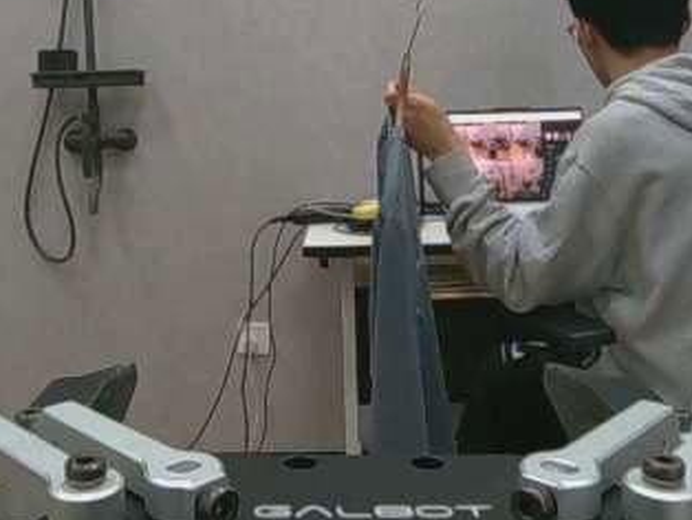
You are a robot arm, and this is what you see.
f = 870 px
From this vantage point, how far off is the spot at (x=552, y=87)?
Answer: 2.248 m
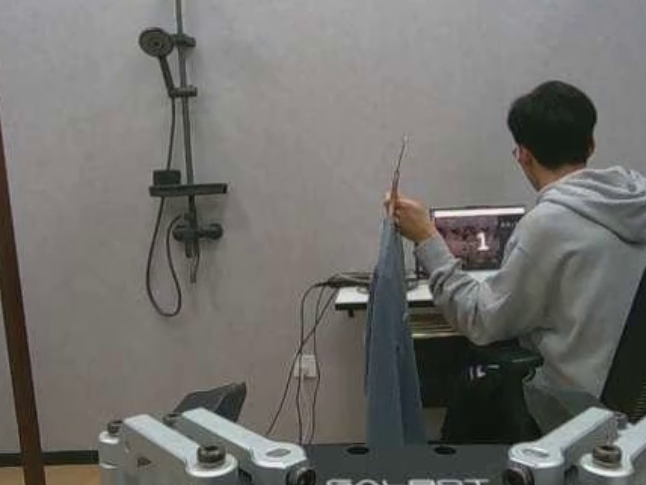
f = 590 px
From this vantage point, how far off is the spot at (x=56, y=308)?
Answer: 2.451 m
